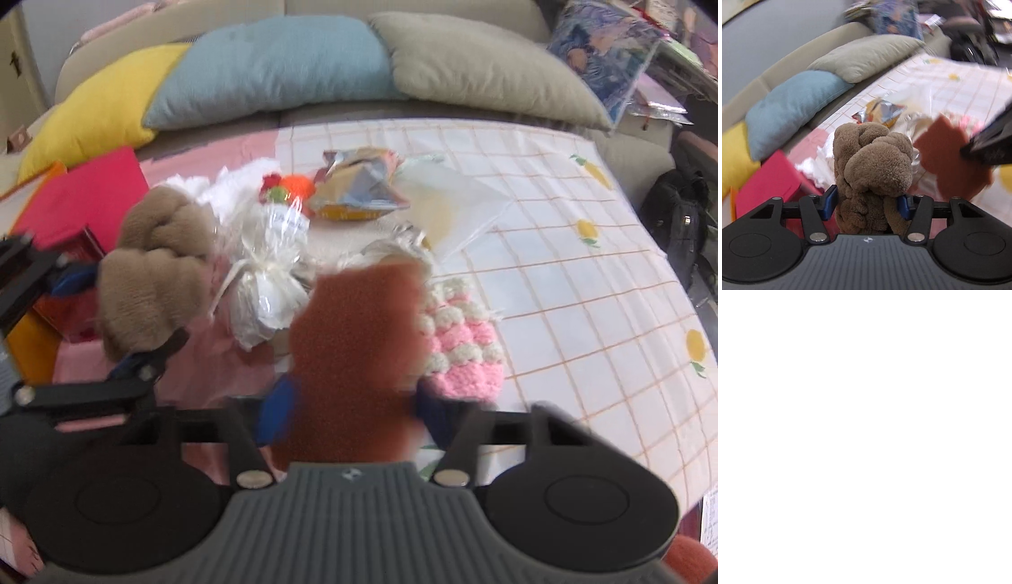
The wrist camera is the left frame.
The distance between the lens and the red box at column 85, row 202 is 0.174 m.
The spot at pixel column 339, row 325 sits 0.181 m from the camera.
The distance between the lens and the rust-brown bear-shaped sponge at column 354, row 332 is 0.175 m.
Of the foil snack bag at column 359, row 189 and the plush at column 152, row 274, the one nearer the lens is the plush.
